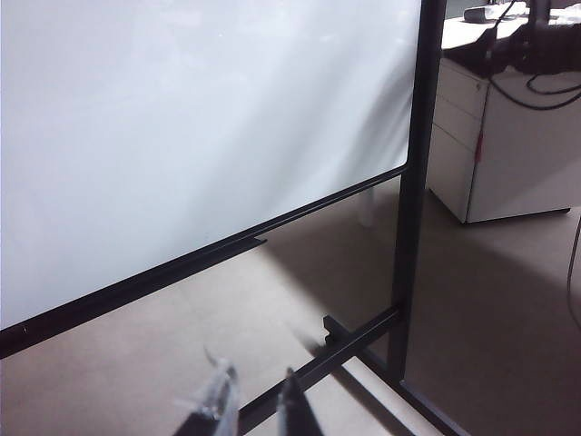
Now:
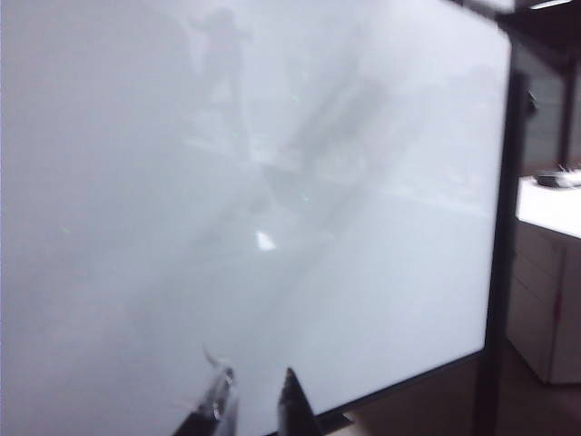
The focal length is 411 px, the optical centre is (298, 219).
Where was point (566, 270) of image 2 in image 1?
[488, 108]
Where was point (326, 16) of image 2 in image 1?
out of view
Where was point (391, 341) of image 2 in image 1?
[306, 153]
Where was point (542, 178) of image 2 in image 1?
[470, 12]
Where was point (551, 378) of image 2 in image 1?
[469, 217]
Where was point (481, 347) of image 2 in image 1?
[404, 163]
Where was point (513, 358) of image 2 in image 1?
[434, 205]
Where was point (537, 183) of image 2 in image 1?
[465, 21]
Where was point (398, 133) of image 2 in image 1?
out of view
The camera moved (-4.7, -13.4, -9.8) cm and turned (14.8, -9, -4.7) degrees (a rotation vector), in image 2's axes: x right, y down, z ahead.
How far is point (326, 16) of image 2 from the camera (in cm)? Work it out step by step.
Same point in image 1: out of view, so can't triangulate
Estimated depth: about 47.4 cm
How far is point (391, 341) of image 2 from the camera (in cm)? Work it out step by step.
Same point in image 1: (306, 153)
Lens distortion: small
Without the rotation = (306, 153) rotated by (-14.8, 9, 4.7) degrees = (372, 263)
Shift in y = 263 - 341 = -78 px
Pixels from centre = 263 - 219 = 44 px
Depth = (focal length * move down - pixels from centre * move ahead) / shift = (411 * (-13.4) - 44 * (-9.8)) / (-78) = (-5507.4 - (-431.2)) / (-78) = -5076.2 / (-78) = 65.1 cm
